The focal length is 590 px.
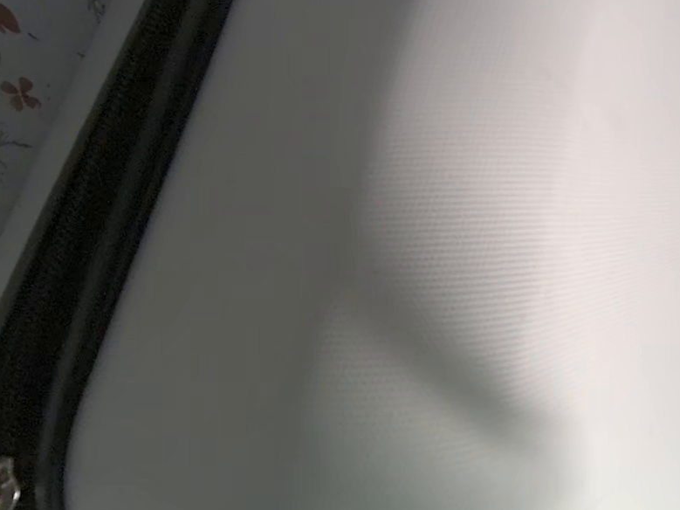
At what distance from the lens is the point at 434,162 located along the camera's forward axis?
9.3 centimetres

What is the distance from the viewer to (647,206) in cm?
11.8

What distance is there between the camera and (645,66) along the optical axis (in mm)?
122

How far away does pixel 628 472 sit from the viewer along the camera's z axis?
10.5 centimetres

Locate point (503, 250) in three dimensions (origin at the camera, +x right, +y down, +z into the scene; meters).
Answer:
(0.026, -0.001, 0.092)

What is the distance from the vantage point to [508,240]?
0.092 m

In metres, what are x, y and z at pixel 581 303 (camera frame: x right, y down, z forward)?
(0.043, 0.008, 0.097)

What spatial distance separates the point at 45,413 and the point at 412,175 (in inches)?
3.69

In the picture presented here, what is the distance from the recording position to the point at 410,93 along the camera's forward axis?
0.096 meters

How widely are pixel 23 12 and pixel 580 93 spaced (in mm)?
241

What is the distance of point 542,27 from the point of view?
0.331ft

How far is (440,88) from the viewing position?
9.6 centimetres

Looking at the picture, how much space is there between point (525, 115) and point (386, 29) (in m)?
0.026

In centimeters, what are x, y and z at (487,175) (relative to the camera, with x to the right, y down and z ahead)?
(2.4, -1.2, 9.3)

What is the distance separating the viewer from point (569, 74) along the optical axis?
0.331ft
